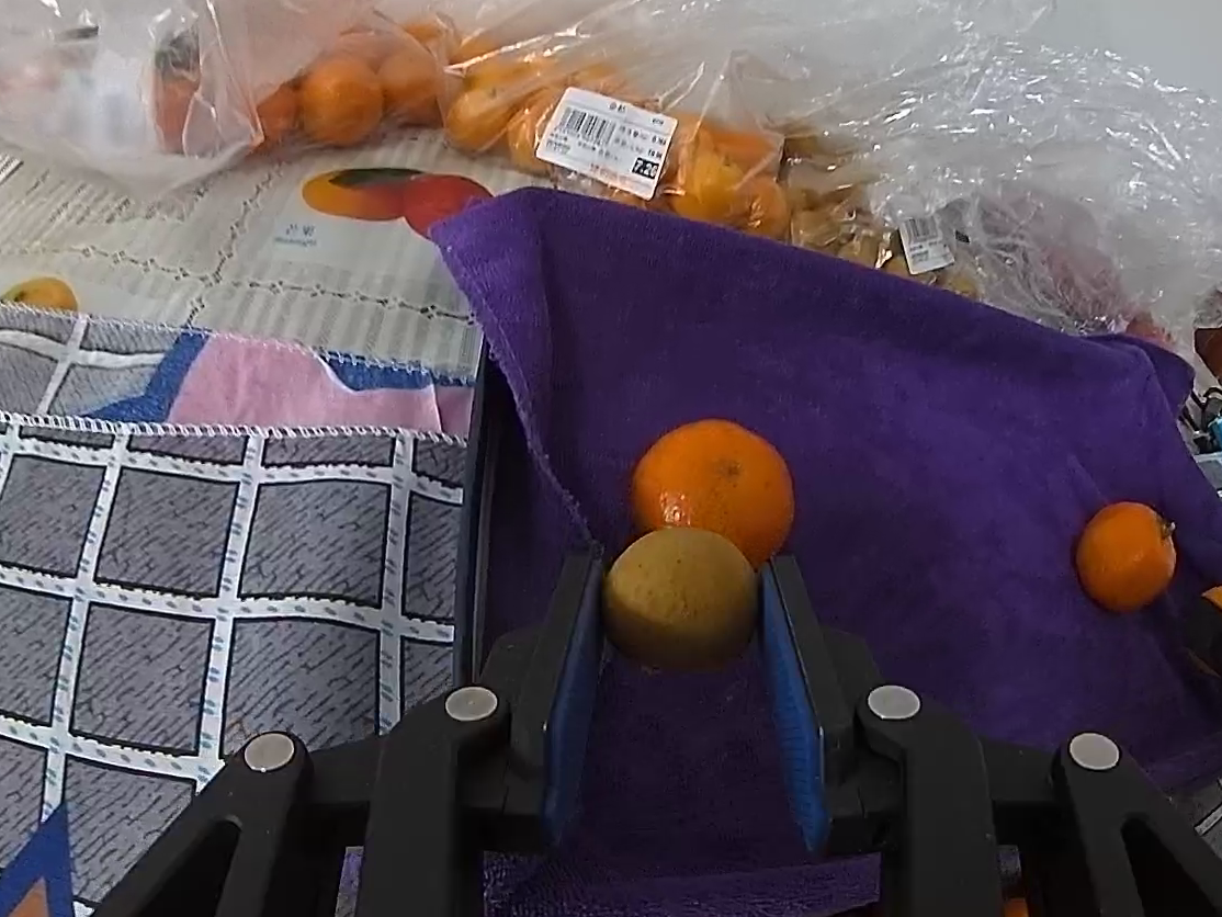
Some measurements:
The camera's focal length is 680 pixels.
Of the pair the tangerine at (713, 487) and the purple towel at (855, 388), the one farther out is the purple towel.
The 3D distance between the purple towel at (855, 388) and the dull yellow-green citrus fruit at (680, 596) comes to 16 cm.
